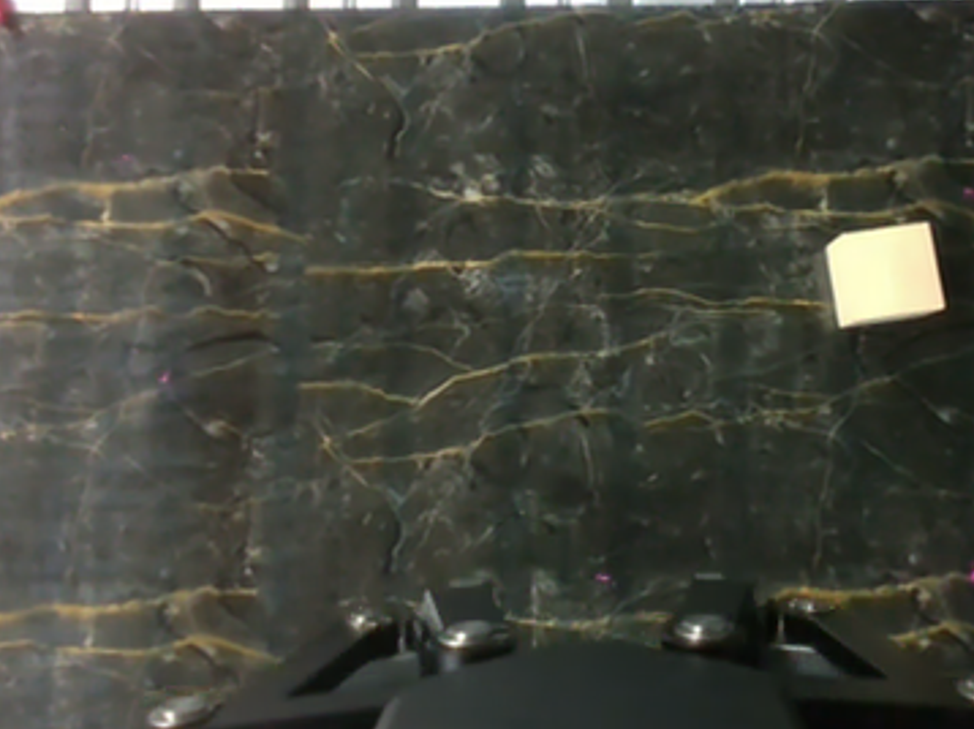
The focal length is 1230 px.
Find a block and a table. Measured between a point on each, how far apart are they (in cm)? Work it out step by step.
Block: at (882, 273), depth ≈ 41.7 cm
Table: at (412, 409), depth ≈ 43.3 cm
Offset across the image ≈ 16.9 cm
Depth offset = 43.3 - 41.7 = 1.6 cm
Total distance = √(offset across the image² + depth offset²) = √(16.9² + 1.6²) = 17.0 cm
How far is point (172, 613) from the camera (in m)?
0.424
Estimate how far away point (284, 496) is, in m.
0.429
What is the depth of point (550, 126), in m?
0.449
